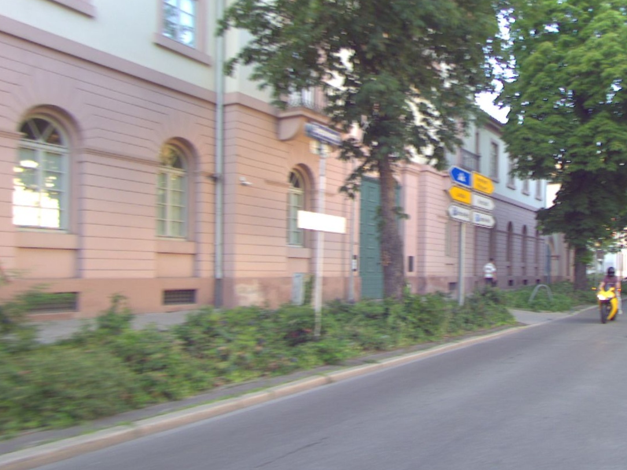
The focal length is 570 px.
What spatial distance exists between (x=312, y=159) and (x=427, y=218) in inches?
315

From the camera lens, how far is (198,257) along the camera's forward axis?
50.2 feet

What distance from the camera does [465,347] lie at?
35.5 feet

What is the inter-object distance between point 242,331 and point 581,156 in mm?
18583

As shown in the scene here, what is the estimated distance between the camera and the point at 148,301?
45.6 ft

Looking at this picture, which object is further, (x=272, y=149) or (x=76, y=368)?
(x=272, y=149)

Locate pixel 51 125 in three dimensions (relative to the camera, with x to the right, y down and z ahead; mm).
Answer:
(-5306, -2140, 12890)

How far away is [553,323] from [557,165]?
10.2m

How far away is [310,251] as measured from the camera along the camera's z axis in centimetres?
1806

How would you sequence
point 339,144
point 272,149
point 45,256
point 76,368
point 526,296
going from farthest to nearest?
1. point 526,296
2. point 272,149
3. point 45,256
4. point 339,144
5. point 76,368

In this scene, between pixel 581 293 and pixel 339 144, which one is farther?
pixel 581 293

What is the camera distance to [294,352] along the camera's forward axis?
8709 mm

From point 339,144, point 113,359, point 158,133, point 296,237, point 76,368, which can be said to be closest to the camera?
point 76,368

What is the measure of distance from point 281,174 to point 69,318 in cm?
687

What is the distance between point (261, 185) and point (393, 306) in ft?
19.9

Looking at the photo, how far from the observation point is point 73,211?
12942 mm

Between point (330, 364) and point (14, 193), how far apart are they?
23.3 ft

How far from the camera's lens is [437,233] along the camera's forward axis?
980 inches

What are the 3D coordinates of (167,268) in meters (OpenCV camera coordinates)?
(-3.52, 0.82, 14.74)

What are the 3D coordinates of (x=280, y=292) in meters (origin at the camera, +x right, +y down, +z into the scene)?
(-0.89, 1.59, 16.59)

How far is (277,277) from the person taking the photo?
16499 millimetres

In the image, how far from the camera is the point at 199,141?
15.3 m
